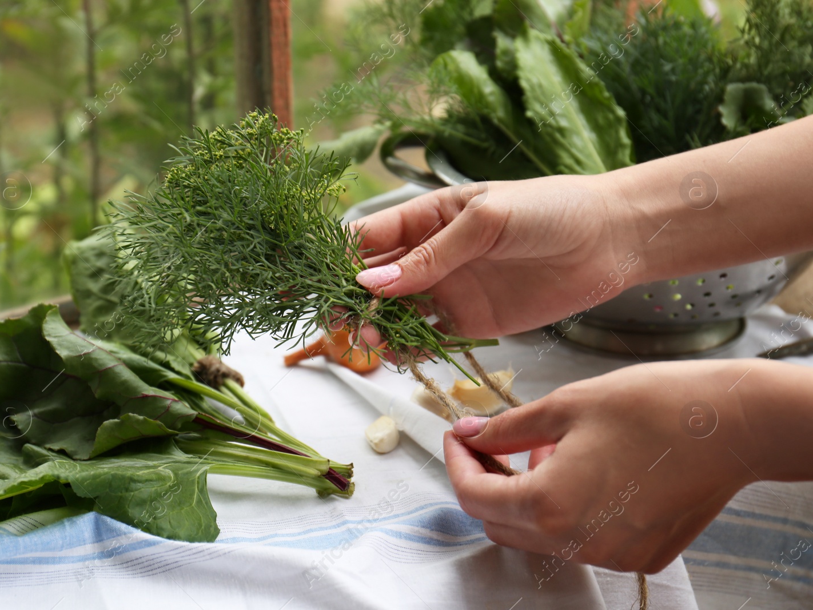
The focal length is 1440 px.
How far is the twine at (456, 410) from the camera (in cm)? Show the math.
Endpoints: (407, 351), (500, 474)
True size ≈ 6.6 cm
Size in the image = √((500 − 407)² + (474 − 351)²) = 154 px
Distance = focal length × true size ÷ size in the image = 1440 × 6.6 ÷ 154 = 61.7 cm
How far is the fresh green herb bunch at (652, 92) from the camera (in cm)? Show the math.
Endpoints: (655, 7), (655, 158)
True size ≈ 7.8 cm
Size in the image = 158 − 7 = 151 px
Distance = focal length × true size ÷ size in the image = 1440 × 7.8 ÷ 151 = 74.4 cm
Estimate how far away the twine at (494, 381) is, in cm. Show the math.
Endpoints: (463, 353), (518, 406)
True size ≈ 3.3 cm
Size in the image = √((518 − 463)² + (406 − 353)²) = 76 px
Distance = focal length × true size ÷ size in the image = 1440 × 3.3 ÷ 76 = 62.5 cm
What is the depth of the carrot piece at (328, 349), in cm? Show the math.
Endpoints: (285, 355), (380, 365)
True size ≈ 4.7 cm
Size in the image = √((380 − 285)² + (365 − 355)²) = 96 px
Distance = focal length × true size ÷ size in the image = 1440 × 4.7 ÷ 96 = 70.5 cm
